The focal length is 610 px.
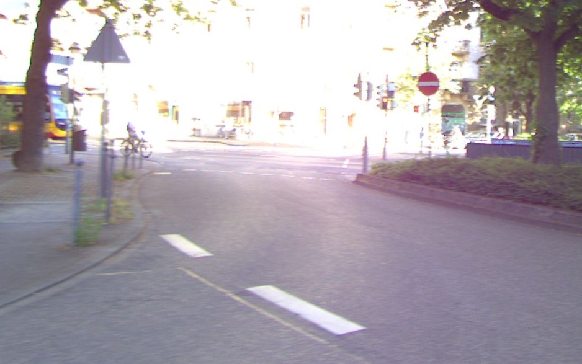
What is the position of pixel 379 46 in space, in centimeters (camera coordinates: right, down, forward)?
(746, -1093, 5007)

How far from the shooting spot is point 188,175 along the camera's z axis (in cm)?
1694

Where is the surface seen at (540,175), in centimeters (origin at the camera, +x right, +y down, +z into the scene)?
(463, -11, 1102)

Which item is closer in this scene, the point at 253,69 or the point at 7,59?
the point at 253,69

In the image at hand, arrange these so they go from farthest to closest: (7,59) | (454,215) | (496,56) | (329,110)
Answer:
(7,59)
(329,110)
(496,56)
(454,215)

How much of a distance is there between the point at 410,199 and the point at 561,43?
7326 millimetres

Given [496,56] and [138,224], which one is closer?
[138,224]

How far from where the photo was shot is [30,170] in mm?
15355

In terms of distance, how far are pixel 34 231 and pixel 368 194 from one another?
23.5ft

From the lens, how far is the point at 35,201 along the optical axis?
36.0 feet

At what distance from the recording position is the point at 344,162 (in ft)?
79.2

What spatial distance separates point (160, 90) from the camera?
54.4 m

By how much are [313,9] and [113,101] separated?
20730 millimetres

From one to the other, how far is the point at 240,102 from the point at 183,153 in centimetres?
3049

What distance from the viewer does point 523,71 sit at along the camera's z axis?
15.0 metres

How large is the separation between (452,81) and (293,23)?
13593 mm

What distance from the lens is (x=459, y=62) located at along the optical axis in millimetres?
53682

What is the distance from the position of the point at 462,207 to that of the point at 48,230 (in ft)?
23.6

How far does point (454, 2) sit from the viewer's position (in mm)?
14737

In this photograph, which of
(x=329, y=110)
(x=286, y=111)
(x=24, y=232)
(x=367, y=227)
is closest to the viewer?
(x=24, y=232)

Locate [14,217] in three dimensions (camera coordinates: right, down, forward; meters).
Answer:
(-3.89, 0.45, 9.17)

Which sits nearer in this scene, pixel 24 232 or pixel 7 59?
pixel 24 232

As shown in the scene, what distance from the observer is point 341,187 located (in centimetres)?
1481
